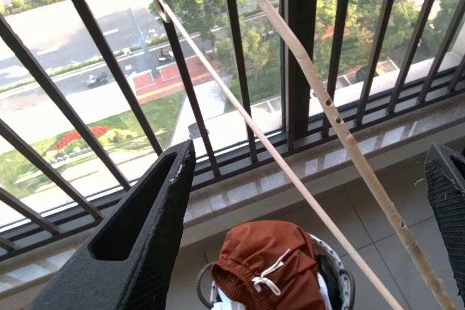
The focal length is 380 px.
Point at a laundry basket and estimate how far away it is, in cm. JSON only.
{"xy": [345, 281], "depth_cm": 102.6}
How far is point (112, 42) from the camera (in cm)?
71.6
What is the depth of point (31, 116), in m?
0.784
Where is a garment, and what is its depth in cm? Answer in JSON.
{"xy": [263, 272], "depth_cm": 93.1}
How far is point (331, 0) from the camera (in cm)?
86.6
